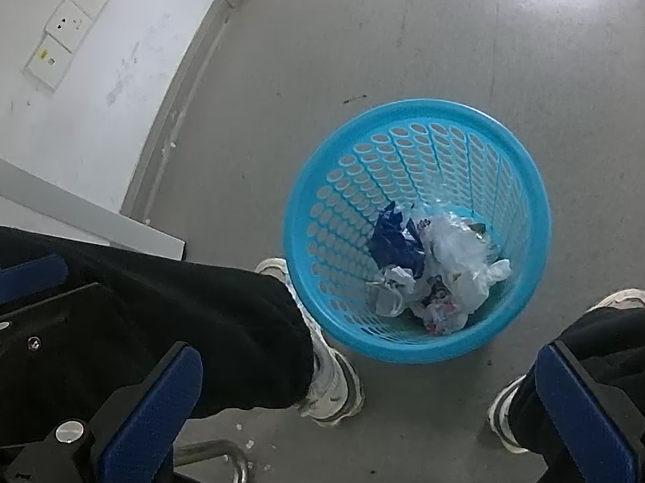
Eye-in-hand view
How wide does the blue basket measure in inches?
10.3
